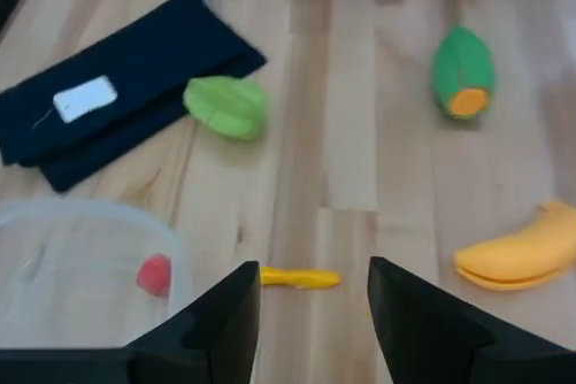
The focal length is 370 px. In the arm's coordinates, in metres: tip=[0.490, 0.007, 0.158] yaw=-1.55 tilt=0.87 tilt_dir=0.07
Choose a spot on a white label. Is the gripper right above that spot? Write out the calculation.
White label: pixel (93, 96)
Going straight down, the gripper lands at: (306, 357)
Error right in the image: about -0.189 m
Error up in the image: about 0.225 m
Image right, in the arm's axes = (cos(yaw), sin(yaw)) = (cos(-1.55), sin(-1.55)) = (0.021, -1.000)
Image up, in the arm's axes = (-sin(yaw), cos(yaw)) = (1.000, 0.021)
Move = error right * image right + error up * image up = -0.189 * (0.021, -1.000) + 0.225 * (1.000, 0.021) = (0.221, 0.194) m
Target = tip + move = (0.490, 0.007) + (0.221, 0.194) = (0.711, 0.201) m
Length of the move = sqrt(0.221^2 + 0.194^2) = 0.294 m
Lined up (within 0.02 m)? 0.294 >= 0.02, so no
